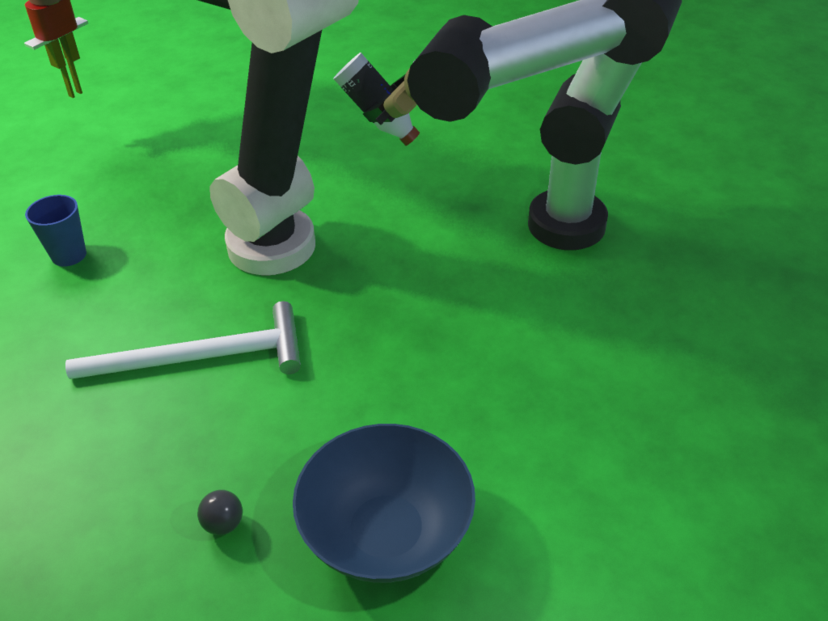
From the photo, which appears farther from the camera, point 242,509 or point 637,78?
point 637,78

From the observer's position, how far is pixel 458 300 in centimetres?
119.6

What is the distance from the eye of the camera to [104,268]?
1.26 meters

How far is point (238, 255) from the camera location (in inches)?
48.26

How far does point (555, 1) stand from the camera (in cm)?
187.3

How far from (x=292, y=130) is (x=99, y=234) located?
0.42 metres

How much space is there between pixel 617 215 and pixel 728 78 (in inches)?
19.56

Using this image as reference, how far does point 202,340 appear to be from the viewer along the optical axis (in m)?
1.11

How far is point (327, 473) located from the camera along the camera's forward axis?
37.38 inches

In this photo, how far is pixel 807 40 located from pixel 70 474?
1571 mm

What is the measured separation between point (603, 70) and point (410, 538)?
0.62m

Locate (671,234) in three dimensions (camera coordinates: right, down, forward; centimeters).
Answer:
(38.6, -11.5, 129.2)

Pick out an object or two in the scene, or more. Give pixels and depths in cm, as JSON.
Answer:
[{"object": "hammer", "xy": [200, 349], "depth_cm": 110.6}, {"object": "cup", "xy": [61, 234], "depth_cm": 121.5}]

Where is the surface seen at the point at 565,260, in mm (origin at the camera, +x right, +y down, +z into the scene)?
(220, -72, 1253)

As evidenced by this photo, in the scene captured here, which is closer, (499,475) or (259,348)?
(499,475)

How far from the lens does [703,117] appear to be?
1.52 m

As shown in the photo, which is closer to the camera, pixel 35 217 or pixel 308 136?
pixel 35 217

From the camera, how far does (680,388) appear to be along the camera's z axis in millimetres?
1074
